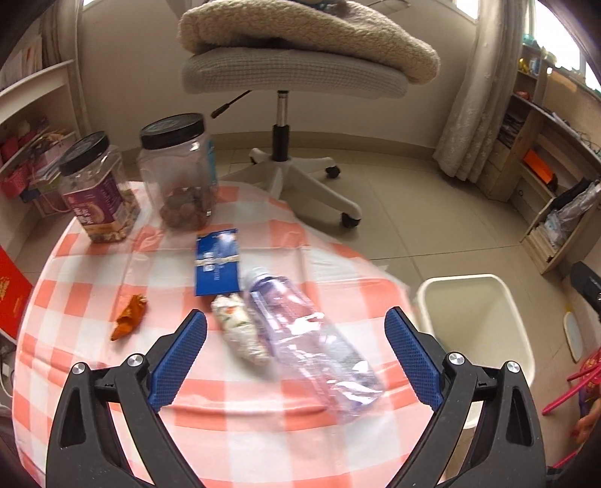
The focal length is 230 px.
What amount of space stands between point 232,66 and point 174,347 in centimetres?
35.4

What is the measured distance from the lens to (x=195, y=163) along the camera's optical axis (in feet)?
0.87

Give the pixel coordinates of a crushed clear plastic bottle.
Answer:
(312,338)

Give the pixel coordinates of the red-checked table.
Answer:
(75, 300)

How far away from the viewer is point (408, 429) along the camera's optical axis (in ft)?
0.54

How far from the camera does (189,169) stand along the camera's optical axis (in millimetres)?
264

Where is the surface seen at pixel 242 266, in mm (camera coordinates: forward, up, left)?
(291, -23, 68)

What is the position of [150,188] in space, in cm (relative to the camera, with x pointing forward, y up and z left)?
(27.0, 8.4, 20.4)

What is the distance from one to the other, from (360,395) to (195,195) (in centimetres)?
31.0

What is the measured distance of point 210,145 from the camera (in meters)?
0.29

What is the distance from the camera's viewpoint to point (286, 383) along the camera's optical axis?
0.20m

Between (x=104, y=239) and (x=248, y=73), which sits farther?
(x=104, y=239)

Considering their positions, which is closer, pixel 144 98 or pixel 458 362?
pixel 458 362

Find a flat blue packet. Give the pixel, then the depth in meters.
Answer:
[218, 263], 0.267 meters

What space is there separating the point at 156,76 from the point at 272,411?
125.2 cm

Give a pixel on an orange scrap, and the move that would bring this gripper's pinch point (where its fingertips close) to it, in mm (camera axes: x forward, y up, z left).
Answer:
(130, 315), offset (80, -44, 193)

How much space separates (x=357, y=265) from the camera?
31.1cm

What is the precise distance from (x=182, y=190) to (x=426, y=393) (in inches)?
13.01

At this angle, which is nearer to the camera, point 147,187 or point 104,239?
point 147,187

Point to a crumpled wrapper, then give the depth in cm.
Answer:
[239,334], 20.2 cm

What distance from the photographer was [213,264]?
265 mm

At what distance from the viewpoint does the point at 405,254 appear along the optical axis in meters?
0.69
